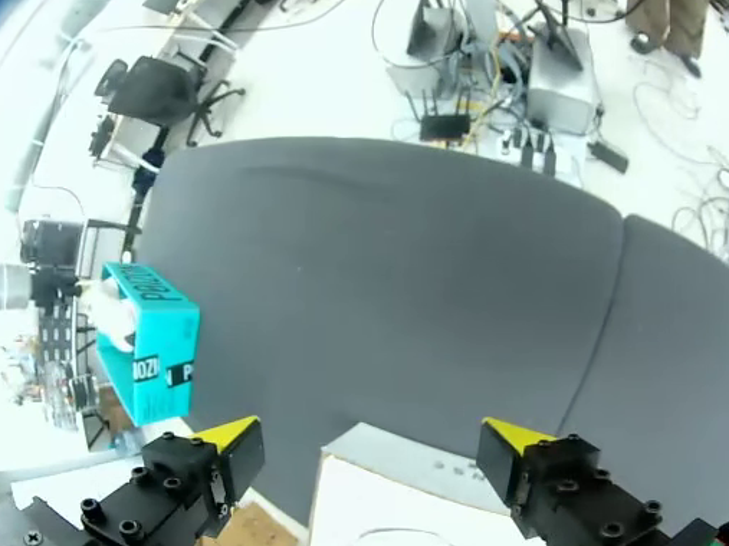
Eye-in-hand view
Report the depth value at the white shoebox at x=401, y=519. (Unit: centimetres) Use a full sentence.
From where the picture was taken, the white shoebox at x=401, y=519 is about 34.8 centimetres away.
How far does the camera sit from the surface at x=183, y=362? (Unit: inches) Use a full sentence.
The surface at x=183, y=362 appears at a camera distance of 22.6 inches.
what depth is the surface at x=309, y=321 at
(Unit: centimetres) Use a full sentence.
The range from the camera to the surface at x=309, y=321 is 46.4 centimetres.
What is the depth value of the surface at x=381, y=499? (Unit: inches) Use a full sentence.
From the lens, the surface at x=381, y=499 is about 14.4 inches away.
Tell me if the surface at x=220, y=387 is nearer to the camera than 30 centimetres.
No
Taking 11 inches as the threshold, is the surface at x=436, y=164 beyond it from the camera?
Yes
